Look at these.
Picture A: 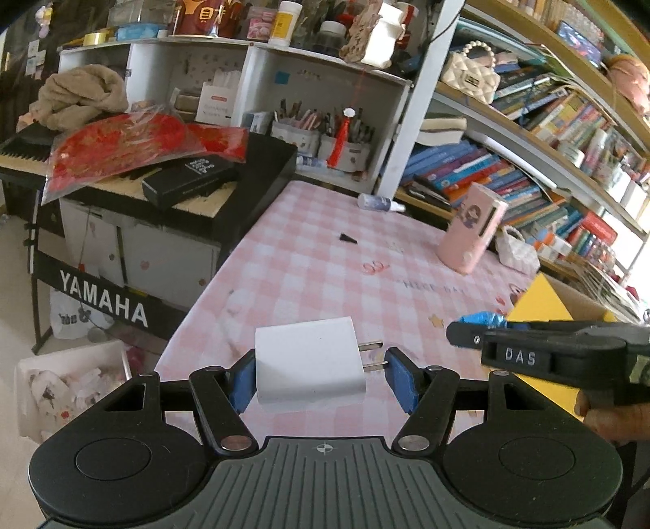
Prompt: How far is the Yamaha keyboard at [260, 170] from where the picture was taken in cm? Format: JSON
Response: {"answer_cm": 56.5}

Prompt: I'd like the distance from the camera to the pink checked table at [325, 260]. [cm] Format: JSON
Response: {"answer_cm": 45.4}

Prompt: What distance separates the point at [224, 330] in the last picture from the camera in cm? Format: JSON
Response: {"answer_cm": 29.8}

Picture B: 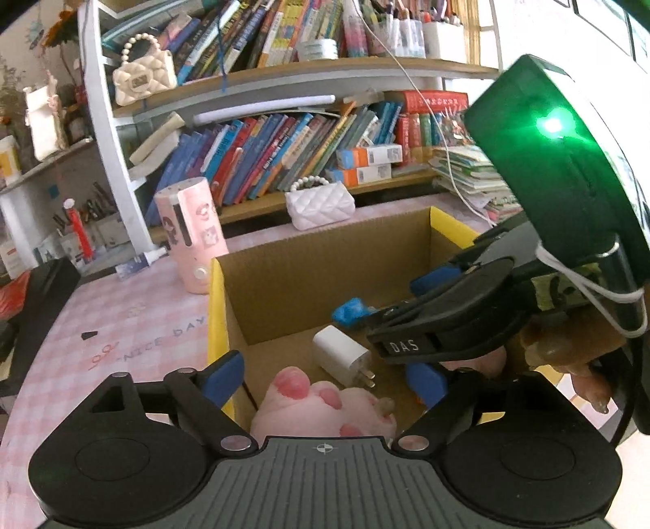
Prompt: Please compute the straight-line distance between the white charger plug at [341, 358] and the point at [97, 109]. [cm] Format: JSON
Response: {"answer_cm": 62.0}

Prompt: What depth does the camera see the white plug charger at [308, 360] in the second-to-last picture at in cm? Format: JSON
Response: {"answer_cm": 13.1}

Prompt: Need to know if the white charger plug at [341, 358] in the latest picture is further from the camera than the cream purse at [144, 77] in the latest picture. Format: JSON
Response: {"answer": false}

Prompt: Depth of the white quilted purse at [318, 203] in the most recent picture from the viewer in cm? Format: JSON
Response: {"answer_cm": 57.3}

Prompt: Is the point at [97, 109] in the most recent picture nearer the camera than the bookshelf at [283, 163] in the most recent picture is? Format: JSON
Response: {"answer": true}

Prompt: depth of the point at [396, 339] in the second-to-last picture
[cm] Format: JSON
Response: {"answer_cm": 36.3}

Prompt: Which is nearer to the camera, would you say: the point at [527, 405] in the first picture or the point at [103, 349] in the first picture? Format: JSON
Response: {"answer": "point at [527, 405] in the first picture"}

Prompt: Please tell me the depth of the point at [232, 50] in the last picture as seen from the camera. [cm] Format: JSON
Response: {"answer_cm": 48.7}

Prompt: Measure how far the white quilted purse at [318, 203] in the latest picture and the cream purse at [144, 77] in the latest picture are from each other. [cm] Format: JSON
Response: {"answer_cm": 44.2}

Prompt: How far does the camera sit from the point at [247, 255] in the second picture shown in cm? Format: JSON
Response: {"answer_cm": 28.5}

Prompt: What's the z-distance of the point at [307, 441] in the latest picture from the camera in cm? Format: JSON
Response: {"answer_cm": 6.1}

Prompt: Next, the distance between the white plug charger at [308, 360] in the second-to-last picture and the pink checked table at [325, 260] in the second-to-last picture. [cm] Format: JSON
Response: {"answer_cm": 33.0}

